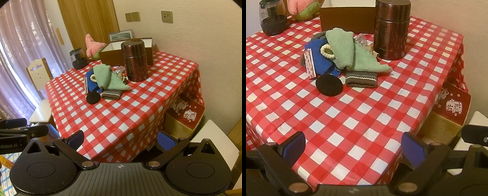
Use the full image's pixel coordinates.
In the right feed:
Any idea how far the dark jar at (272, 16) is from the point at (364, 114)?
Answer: 0.591 meters
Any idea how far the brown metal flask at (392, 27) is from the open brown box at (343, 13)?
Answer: 0.237 meters
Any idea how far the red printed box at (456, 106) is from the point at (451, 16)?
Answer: 0.424 meters
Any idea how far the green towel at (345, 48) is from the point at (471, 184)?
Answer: 0.483 meters
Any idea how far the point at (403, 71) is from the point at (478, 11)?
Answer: 0.508 meters
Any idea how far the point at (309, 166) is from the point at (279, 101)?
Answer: 0.205 meters
